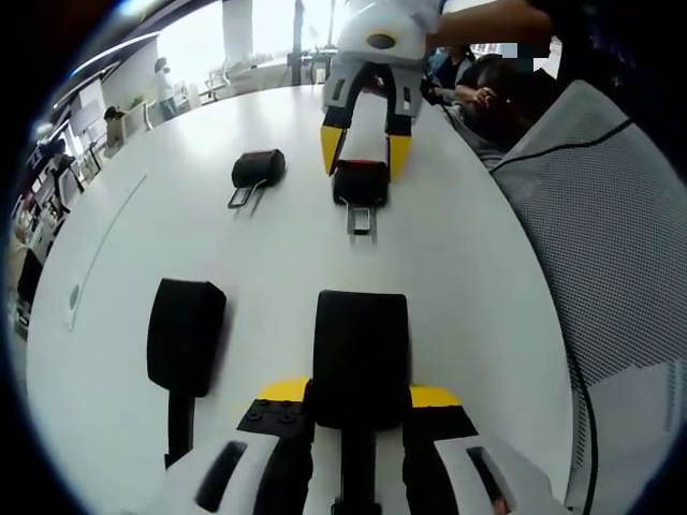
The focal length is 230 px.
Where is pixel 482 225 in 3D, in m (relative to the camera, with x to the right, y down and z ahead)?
(0.128, -0.049, 0.202)

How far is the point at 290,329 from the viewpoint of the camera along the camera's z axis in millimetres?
140

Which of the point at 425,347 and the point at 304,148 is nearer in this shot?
the point at 425,347

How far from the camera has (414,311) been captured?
0.153 meters

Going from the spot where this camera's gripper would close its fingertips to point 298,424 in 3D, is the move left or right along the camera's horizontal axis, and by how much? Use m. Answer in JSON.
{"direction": "left", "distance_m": 0.023}

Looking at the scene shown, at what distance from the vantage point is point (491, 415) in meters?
0.115

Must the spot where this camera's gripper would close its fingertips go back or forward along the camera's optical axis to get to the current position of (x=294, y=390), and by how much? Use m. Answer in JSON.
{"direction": "back", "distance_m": 0.025}

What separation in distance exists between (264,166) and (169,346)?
0.175m

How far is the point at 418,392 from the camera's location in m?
0.090

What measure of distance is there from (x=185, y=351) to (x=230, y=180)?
197mm

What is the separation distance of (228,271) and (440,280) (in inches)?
6.51

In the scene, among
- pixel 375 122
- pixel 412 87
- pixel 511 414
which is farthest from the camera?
pixel 375 122

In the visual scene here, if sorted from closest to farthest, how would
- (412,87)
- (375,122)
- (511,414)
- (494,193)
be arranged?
(511,414) < (412,87) < (494,193) < (375,122)

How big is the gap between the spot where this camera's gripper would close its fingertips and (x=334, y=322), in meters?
0.036

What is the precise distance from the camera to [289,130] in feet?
0.933

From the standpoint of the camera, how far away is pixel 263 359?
12.8 cm

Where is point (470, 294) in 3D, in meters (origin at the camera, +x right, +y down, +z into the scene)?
(0.090, 0.016, 0.162)

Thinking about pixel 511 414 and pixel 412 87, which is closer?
pixel 511 414

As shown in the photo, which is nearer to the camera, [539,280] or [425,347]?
[425,347]

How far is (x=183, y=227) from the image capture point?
7.06 inches

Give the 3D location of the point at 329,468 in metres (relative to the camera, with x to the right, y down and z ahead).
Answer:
(-0.016, 0.114, 0.097)

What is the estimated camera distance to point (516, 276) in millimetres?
174

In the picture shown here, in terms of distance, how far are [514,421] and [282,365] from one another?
17.1 cm

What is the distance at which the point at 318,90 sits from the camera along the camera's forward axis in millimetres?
429

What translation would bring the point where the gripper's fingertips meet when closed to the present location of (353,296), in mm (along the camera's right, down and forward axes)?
(-5, -46, 9)

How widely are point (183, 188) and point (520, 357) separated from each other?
0.399 meters

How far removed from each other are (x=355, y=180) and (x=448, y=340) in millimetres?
148
